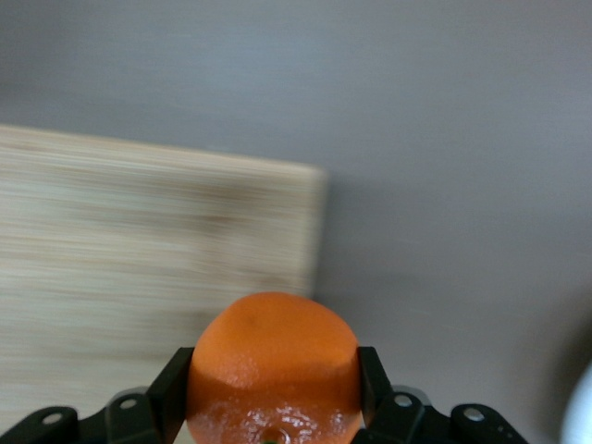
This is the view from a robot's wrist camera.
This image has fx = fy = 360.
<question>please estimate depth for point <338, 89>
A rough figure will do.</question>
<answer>21 centimeters</answer>
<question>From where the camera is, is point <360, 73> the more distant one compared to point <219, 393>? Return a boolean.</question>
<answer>true</answer>
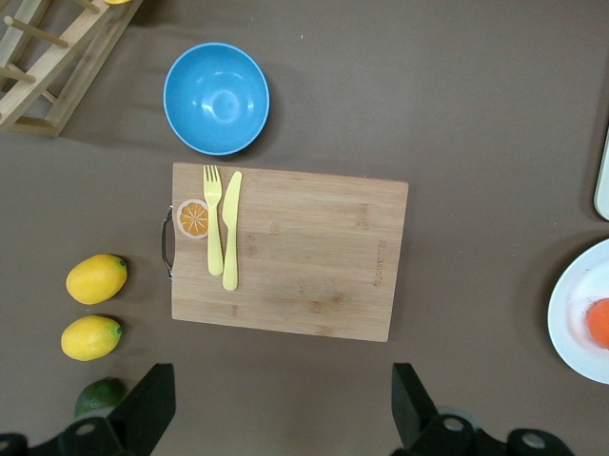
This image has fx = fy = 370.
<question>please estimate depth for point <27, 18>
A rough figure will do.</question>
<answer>49 centimeters</answer>
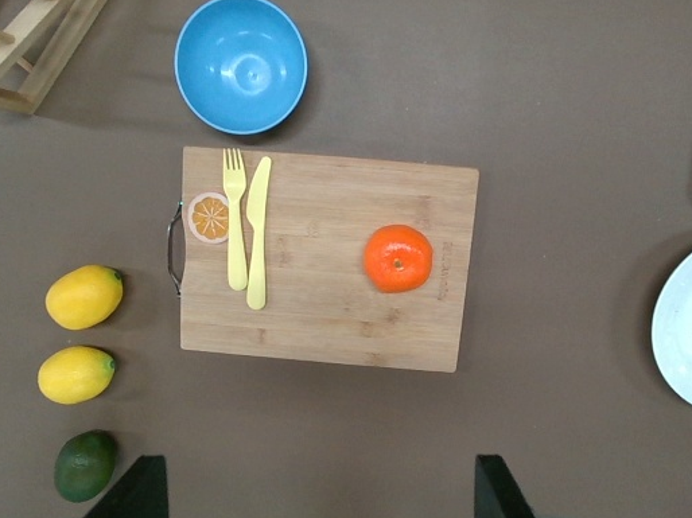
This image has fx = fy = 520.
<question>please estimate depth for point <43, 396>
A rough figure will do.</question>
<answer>65 centimeters</answer>
